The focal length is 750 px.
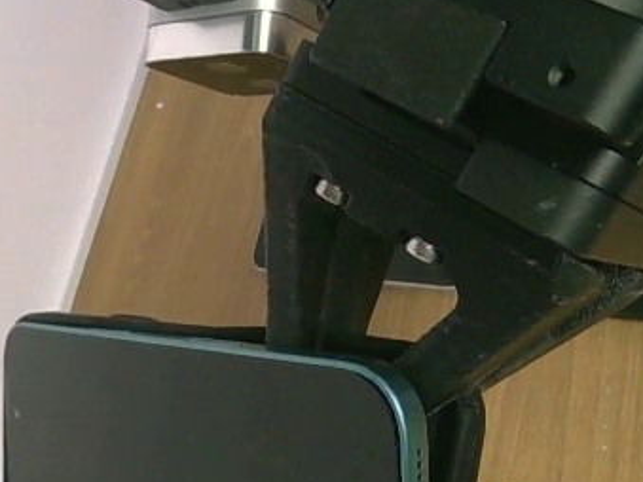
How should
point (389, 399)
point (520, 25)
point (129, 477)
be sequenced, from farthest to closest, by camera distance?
point (129, 477) > point (389, 399) > point (520, 25)

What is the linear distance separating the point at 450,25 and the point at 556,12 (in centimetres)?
1.4

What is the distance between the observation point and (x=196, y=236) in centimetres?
53.0

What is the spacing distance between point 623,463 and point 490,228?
259mm

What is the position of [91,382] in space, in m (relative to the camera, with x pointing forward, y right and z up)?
(0.191, -0.061, -0.038)

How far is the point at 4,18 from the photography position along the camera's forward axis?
0.555 metres

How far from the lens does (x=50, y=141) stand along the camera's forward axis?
1.940ft

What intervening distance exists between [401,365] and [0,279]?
49.2 centimetres

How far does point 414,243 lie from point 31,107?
20.37 inches

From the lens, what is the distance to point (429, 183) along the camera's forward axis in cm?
12.9

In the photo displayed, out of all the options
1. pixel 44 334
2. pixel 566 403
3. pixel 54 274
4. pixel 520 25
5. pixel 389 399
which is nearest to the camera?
pixel 520 25

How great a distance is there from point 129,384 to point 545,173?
118mm

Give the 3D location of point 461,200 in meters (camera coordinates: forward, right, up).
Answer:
(0.126, 0.022, 0.007)

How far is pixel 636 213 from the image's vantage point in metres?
0.112

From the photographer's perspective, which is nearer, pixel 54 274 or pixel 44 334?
pixel 44 334

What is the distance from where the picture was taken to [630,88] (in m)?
0.095

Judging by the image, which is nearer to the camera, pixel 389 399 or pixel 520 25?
pixel 520 25

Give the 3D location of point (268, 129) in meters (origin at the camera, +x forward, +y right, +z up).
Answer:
(0.145, -0.011, 0.021)

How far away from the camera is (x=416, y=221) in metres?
0.132

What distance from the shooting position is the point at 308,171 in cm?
14.4

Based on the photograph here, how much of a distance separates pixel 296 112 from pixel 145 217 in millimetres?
447

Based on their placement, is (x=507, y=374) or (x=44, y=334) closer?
(x=507, y=374)

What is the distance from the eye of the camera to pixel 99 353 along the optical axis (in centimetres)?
18.9
